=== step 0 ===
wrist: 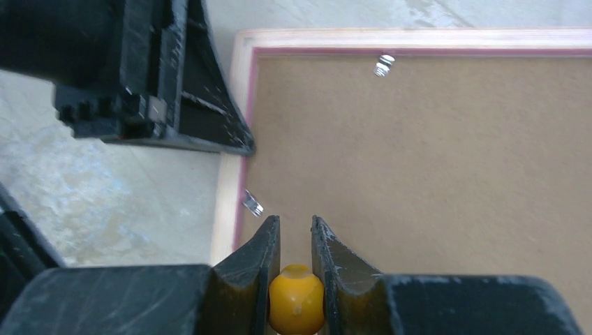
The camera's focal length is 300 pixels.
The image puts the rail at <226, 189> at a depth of 0.212 m.
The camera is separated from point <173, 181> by 0.235 m.
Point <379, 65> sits 0.215 m from the camera.
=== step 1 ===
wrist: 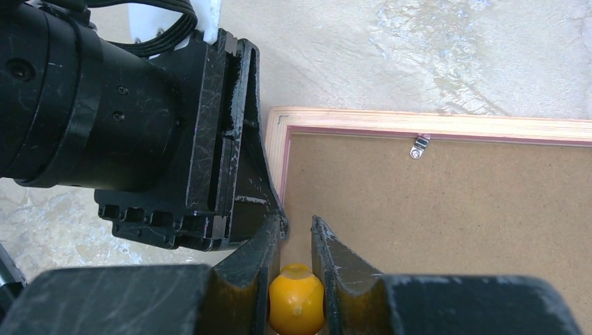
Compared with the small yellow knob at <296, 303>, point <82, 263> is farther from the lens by 0.145 m.
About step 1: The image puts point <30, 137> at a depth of 0.085 m.
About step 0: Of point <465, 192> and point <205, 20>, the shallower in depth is point <205, 20>.
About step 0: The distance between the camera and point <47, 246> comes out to 0.246 m.
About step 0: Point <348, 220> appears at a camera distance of 0.204 m.
